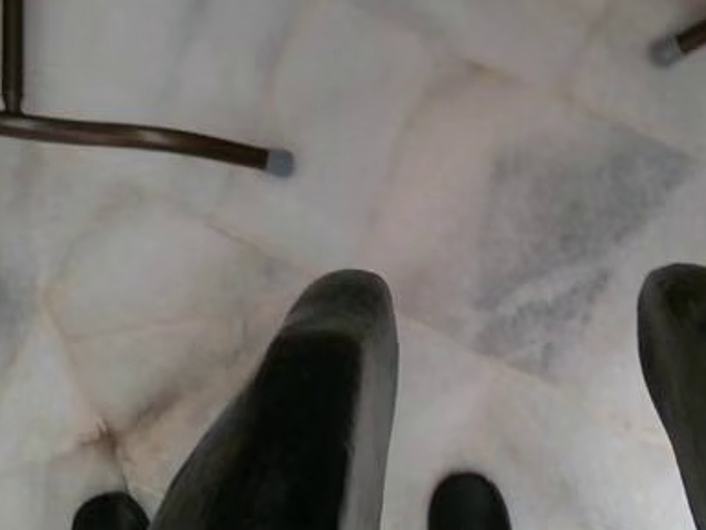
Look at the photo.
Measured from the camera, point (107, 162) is 0.785 m away.
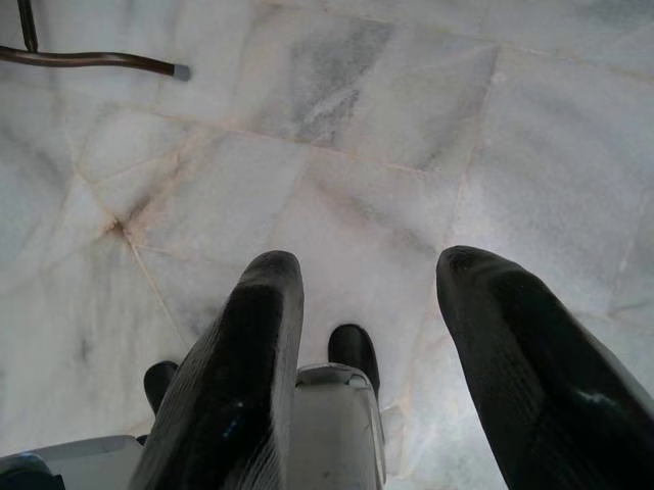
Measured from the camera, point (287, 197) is 0.702 m away.
